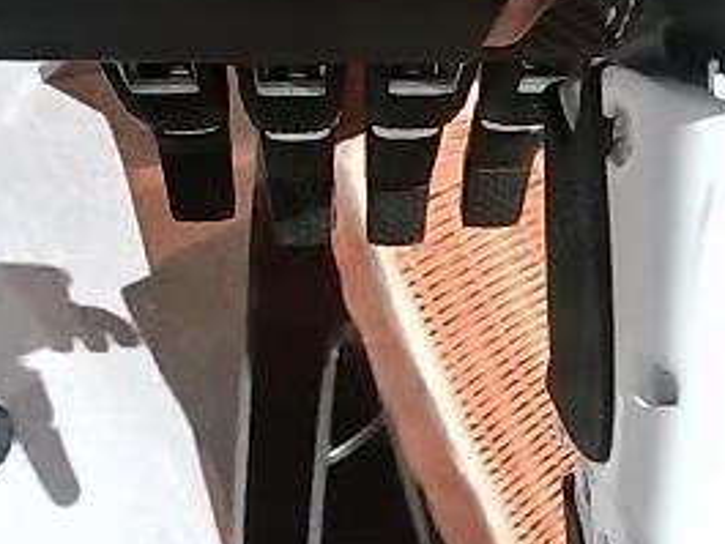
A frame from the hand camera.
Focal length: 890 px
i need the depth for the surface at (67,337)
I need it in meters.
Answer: The surface at (67,337) sits about 0.626 meters away.
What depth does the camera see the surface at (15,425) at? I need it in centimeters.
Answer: Roughly 60.7 centimeters from the viewpoint.
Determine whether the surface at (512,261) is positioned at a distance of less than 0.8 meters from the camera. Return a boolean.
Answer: true
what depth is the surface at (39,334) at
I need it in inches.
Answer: 24.3 inches from the camera.
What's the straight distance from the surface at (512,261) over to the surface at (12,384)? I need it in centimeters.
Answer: Best guess: 37.0 centimeters.
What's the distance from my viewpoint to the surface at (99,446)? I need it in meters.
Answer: The surface at (99,446) sits about 0.637 meters away.
